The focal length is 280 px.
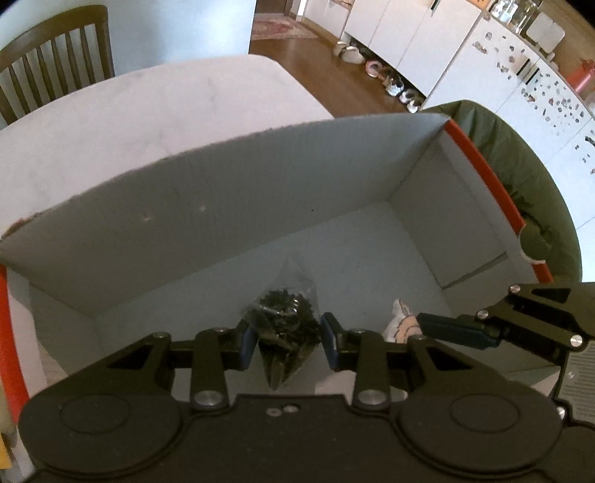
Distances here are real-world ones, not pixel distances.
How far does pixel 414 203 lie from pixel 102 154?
294mm

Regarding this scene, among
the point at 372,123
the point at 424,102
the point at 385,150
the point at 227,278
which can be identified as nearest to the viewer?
the point at 372,123

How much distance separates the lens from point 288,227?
20.3cm

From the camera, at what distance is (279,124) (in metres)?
0.265

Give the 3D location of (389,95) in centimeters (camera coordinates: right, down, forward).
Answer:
(70.7, -115.0, 169.9)

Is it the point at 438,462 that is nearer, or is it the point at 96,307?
the point at 438,462

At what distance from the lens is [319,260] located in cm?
21.1

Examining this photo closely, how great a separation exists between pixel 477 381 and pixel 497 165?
0.533 metres

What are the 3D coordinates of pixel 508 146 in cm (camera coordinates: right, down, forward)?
(41.4, -20.5, 38.0)

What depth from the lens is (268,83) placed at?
0.295 metres

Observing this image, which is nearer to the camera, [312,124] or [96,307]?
[312,124]

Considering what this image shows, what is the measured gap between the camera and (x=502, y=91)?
0.998 meters

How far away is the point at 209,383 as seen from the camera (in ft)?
0.219

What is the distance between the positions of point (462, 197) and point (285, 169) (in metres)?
0.134

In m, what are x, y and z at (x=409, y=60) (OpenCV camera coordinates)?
(0.793, -1.311, 1.418)

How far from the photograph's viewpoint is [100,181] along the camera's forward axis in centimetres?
19.8

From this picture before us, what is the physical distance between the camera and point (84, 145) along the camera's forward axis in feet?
0.684

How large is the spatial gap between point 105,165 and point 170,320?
16.0cm

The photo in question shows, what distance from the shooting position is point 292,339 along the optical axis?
0.137 m

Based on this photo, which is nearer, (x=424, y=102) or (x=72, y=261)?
(x=72, y=261)

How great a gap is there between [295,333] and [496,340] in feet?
0.365

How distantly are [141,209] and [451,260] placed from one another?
0.223 metres

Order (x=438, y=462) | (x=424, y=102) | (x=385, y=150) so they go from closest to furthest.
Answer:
(x=438, y=462)
(x=385, y=150)
(x=424, y=102)
